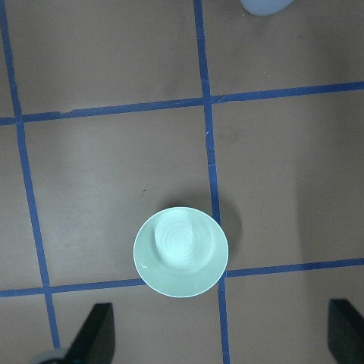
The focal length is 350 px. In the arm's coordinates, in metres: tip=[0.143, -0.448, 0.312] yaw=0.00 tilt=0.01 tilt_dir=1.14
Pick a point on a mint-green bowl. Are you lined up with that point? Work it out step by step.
Mint-green bowl: pixel (180, 251)
Going straight down, the gripper lands at: (201, 201)
Error right in the picture ≈ -0.029 m
Error up in the picture ≈ -0.070 m
Picture right, in the arm's axes = (cos(yaw), sin(yaw)) = (cos(0.00), sin(0.00)) = (1.000, 0.000)
Picture up, in the arm's axes = (-sin(yaw), cos(yaw)) = (0.000, 1.000)
Move = error right * picture right + error up * picture up = -0.029 * (1.000, 0.000) + (-0.070) * (0.000, 1.000) = (-0.029, -0.070) m
New position = tip + move = (0.143, -0.448) + (-0.029, -0.070) = (0.114, -0.518) m
Distance to move = sqrt((-0.029)^2 + (-0.070)^2) = 0.076 m
Lined up (within 0.02 m)? 0.076 >= 0.02, so no
